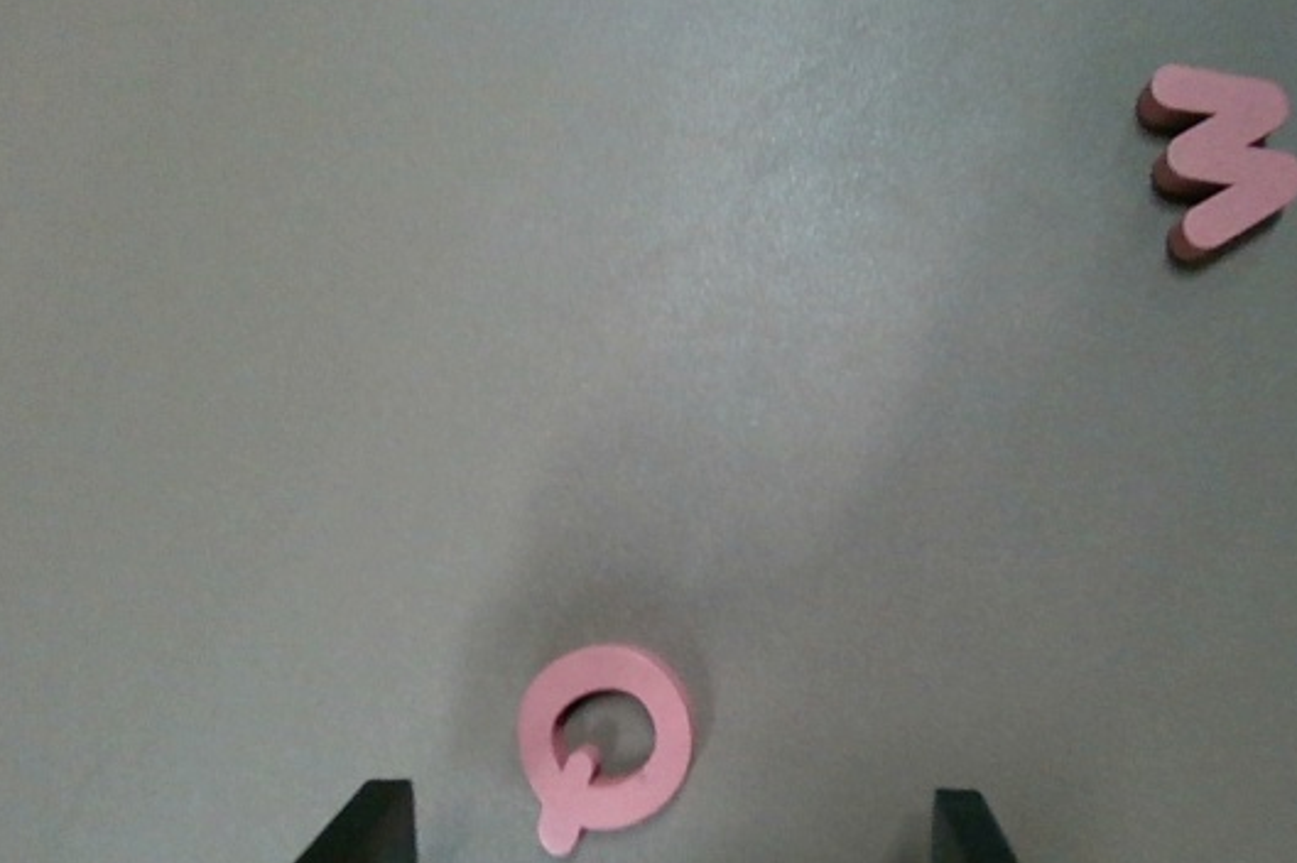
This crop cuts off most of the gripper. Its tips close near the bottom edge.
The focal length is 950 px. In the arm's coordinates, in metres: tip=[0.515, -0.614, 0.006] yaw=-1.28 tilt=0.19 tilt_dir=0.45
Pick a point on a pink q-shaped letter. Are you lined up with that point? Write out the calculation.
Pink q-shaped letter: pixel (582, 800)
Spot straight below the gripper: (680, 820)
Gap right in the image ≈ -0.017 m
Gap up in the image ≈ 0.006 m
Image right, in the arm's axes = (cos(yaw), sin(yaw)) = (cos(-1.28), sin(-1.28)) = (0.287, -0.958)
Image up, in the arm's axes = (-sin(yaw), cos(yaw)) = (0.958, 0.287)
Move = gap right × image right + gap up × image up = -0.017 × (0.287, -0.958) + 0.006 × (0.958, 0.287) = (0.001, 0.018) m
Goal = tip + move = (0.515, -0.614) + (0.001, 0.018) = (0.516, -0.596) m
Length of the move = √(0.001² + 0.018²) = 0.018 m
Lined up (within 0.02 m)? 0.018 < 0.02, so yes
